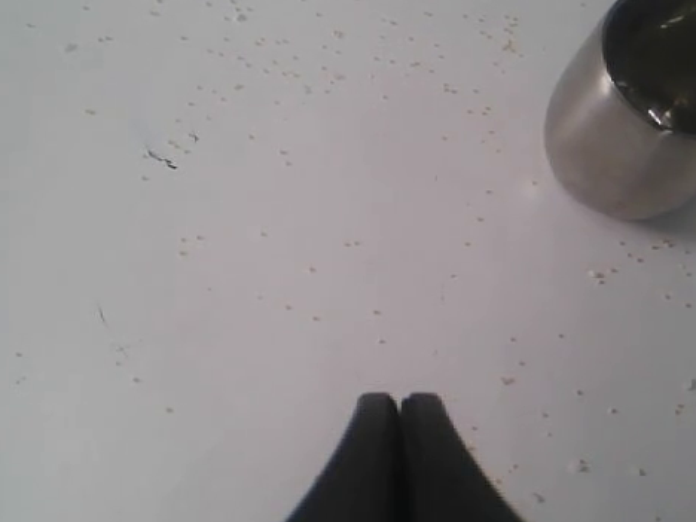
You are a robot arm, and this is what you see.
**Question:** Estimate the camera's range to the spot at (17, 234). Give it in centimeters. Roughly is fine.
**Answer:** Maybe 29 centimeters.

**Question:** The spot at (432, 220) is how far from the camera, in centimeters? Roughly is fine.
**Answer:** Depth: 30 centimeters.

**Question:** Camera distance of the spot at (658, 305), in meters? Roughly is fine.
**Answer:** Somewhere near 0.29 meters.

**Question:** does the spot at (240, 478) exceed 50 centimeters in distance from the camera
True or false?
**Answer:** false

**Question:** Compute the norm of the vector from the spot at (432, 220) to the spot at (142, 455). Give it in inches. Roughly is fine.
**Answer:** 6 inches

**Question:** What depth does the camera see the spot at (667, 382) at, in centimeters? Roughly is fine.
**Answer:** The spot at (667, 382) sits about 28 centimeters away.

